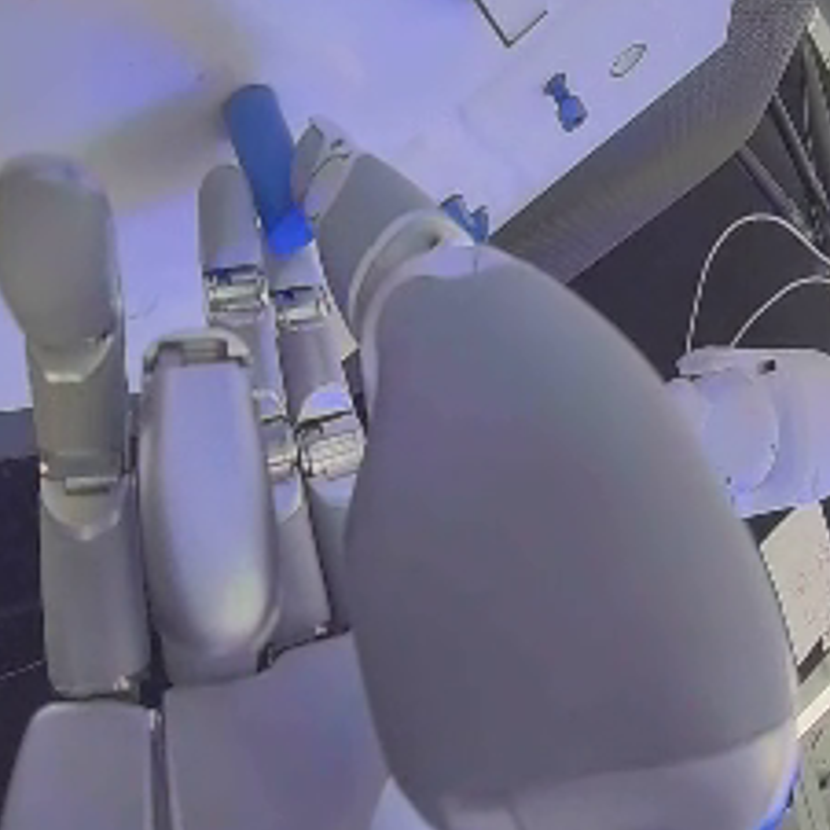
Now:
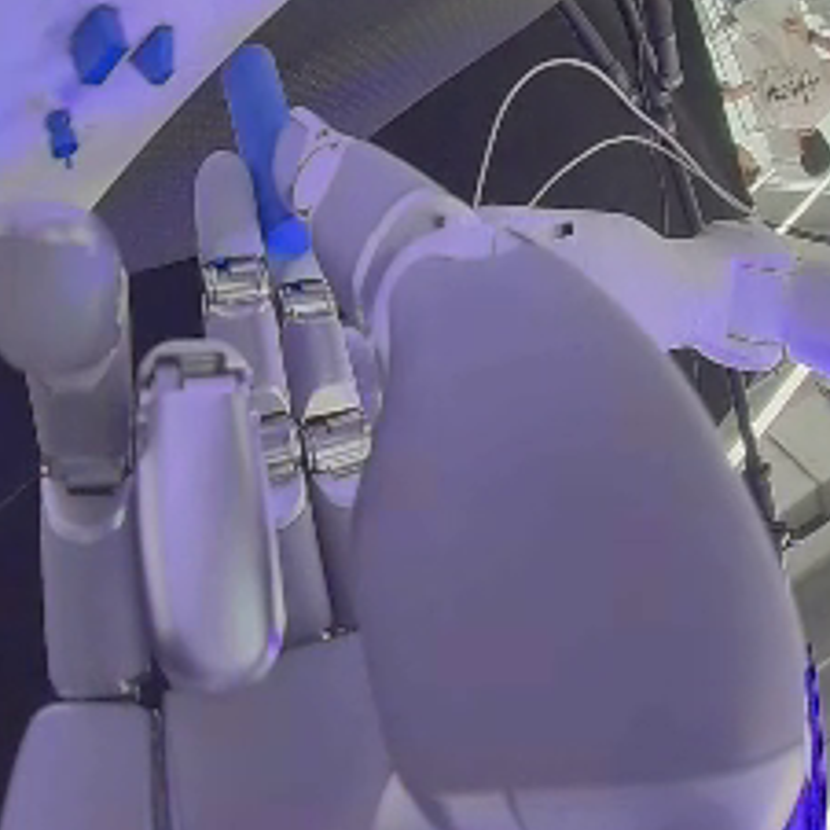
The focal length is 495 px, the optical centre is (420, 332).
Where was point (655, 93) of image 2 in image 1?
[827, 227]
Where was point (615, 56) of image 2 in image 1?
[790, 198]
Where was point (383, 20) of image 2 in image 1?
[608, 191]
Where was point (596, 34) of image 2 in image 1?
[773, 180]
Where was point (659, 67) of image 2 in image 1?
[829, 202]
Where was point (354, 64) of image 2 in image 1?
[579, 227]
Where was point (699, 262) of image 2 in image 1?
out of view
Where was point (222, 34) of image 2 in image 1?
[505, 212]
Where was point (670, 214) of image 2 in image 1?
out of view
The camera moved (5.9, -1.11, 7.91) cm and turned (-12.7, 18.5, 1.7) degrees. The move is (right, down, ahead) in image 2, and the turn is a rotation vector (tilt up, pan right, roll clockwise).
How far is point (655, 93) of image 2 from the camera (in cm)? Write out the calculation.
Same point in image 1: (827, 227)
Lens distortion: too large to triangulate
Depth by eye ≈ 64.7 cm
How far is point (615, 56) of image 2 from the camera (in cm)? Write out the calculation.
Same point in image 1: (790, 198)
Lens distortion: too large to triangulate
Depth by eye ≈ 67.0 cm
